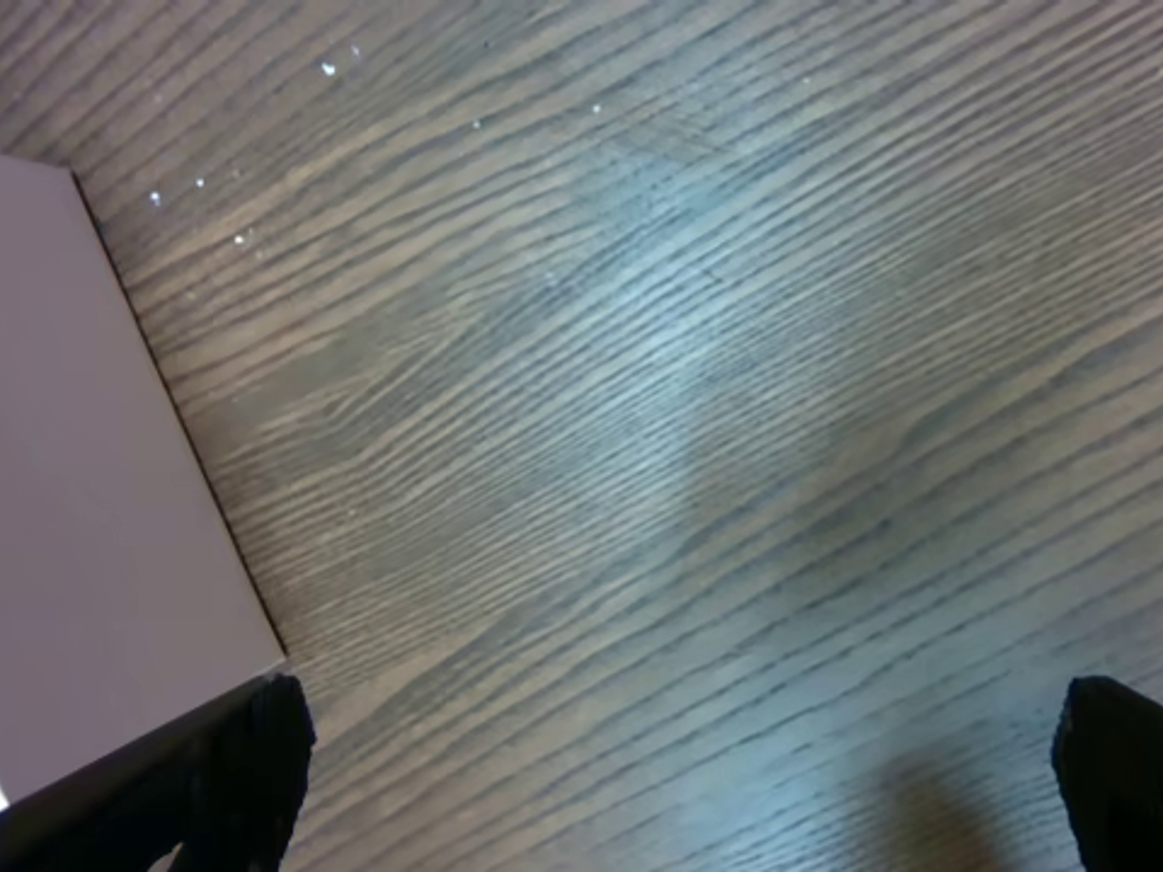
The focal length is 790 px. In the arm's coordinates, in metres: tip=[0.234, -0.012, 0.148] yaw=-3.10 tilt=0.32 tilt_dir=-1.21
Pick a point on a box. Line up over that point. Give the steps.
Box: pixel (88, 628)
Spot straight below the gripper: (725, 478)
Gap right in the image ≈ -0.170 m
Gap up in the image ≈ -0.034 m
Image right, in the arm's axes = (cos(yaw), sin(yaw)) = (cos(-3.10), sin(-3.10)) = (-0.999, -0.042)
Image up, in the arm's axes = (-sin(yaw), cos(yaw)) = (0.042, -0.999)
Move = gap right * image right + gap up * image up = -0.170 * (-0.999, -0.042) + (-0.034) * (0.042, -0.999) = (0.168, 0.041) m
Goal = tip + move = (0.234, -0.012) + (0.168, 0.041) = (0.402, 0.029) m
Distance to move = sqrt(0.168^2 + 0.041^2) = 0.173 m
Lined up already (within 0.02 m)? 0.173 >= 0.02, so no
